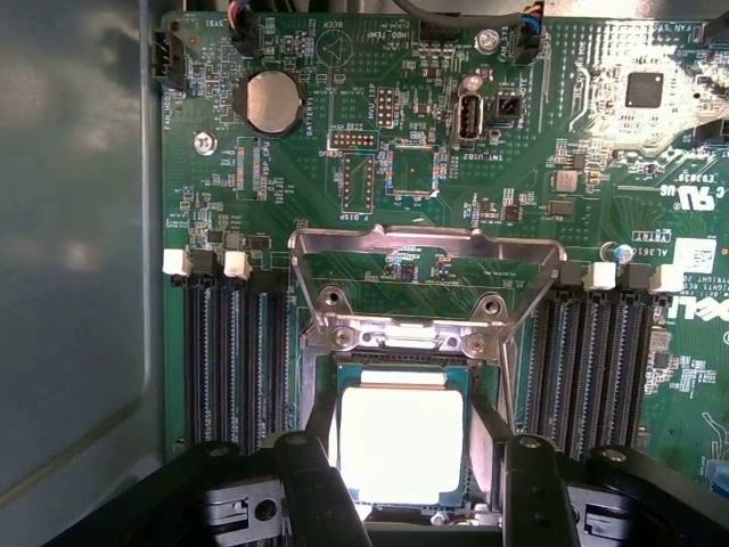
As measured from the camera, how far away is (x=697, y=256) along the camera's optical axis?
14.9 centimetres

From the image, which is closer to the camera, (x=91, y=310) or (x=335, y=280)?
(x=91, y=310)

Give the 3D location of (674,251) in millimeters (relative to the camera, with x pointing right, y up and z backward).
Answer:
(105, 9, -149)

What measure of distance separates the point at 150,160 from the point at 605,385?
0.573ft

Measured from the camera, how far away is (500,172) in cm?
15.0

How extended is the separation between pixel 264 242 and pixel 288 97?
0.05 metres

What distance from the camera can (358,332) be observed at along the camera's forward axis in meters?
0.15

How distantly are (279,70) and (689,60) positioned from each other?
5.24 inches

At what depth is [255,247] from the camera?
0.16 m

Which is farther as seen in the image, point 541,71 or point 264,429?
point 264,429

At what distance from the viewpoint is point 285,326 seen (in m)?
0.16

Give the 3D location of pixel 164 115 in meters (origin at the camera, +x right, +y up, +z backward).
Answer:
(-0.070, 0.057, -0.155)

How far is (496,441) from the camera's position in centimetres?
11.3

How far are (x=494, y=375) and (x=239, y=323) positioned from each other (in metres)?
0.09

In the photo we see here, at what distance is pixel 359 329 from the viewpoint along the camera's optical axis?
0.15 meters

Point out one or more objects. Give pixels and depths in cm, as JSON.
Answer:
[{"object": "green circuit board", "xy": [343, 114], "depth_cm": 15.1}, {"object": "round coin battery", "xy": [271, 101], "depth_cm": 14.8}]

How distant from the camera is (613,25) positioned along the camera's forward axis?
5.59 inches
